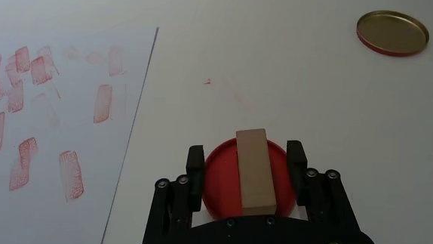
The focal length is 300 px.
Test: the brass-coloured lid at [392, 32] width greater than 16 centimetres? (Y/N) N
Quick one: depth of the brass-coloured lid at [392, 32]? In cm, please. 28.6
